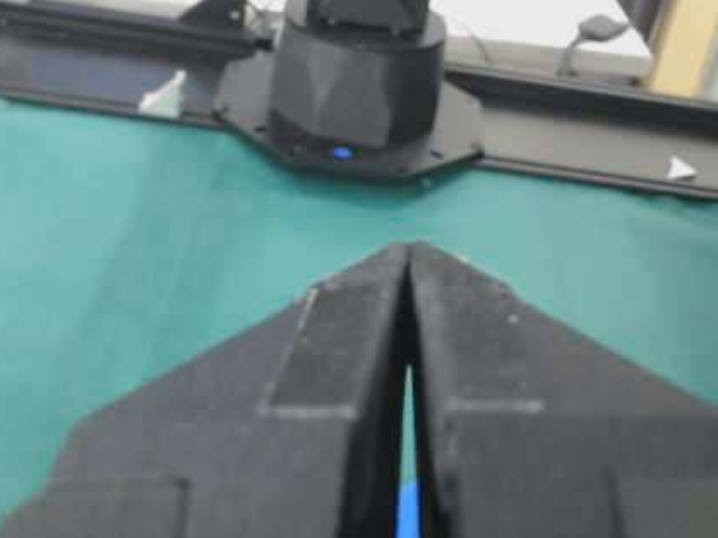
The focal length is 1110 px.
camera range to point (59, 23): 72.8 cm
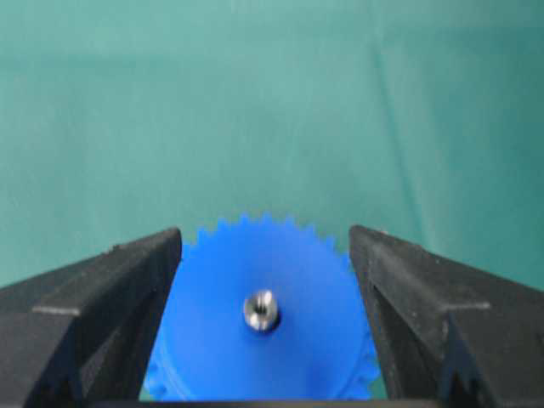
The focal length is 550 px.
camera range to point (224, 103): 27.3 cm
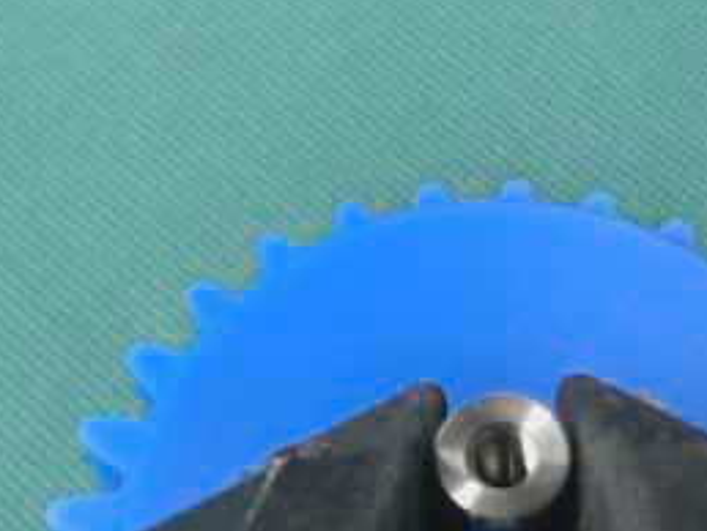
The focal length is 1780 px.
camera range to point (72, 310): 21.4 cm
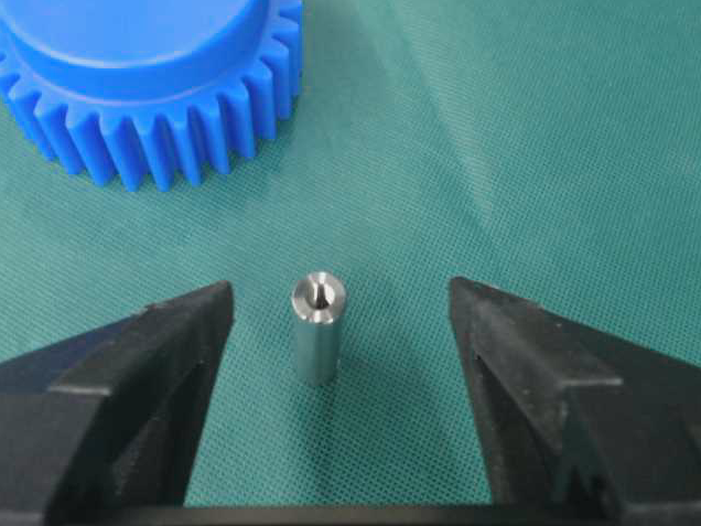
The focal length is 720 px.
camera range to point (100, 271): 18.8 cm
